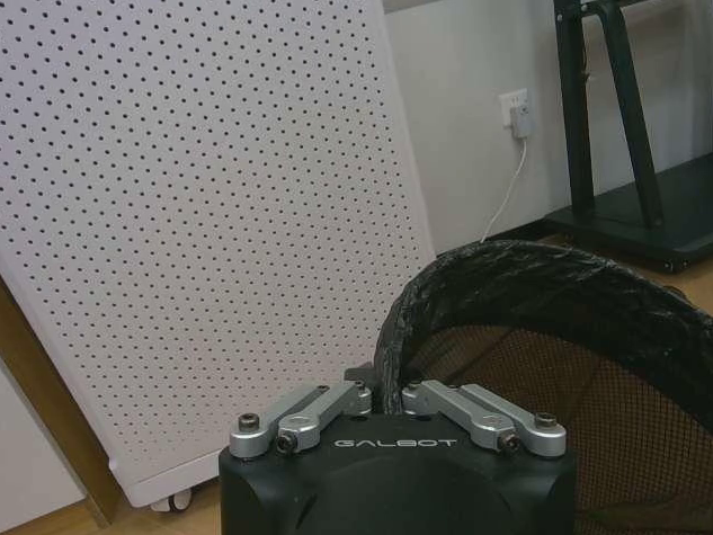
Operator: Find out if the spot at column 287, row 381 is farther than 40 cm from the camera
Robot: yes
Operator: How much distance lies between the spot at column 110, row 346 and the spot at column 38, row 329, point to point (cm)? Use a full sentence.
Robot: A straight line from the spot at column 110, row 346 to the spot at column 38, row 329 would be 8.6 cm long.
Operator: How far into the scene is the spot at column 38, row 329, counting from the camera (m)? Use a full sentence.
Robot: The depth of the spot at column 38, row 329 is 0.553 m.
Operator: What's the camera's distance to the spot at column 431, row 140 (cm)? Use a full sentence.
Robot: The depth of the spot at column 431, row 140 is 118.3 cm.
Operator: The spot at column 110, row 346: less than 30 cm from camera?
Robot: no
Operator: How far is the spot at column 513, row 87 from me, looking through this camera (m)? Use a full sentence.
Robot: The spot at column 513, row 87 is at a depth of 1.199 m.
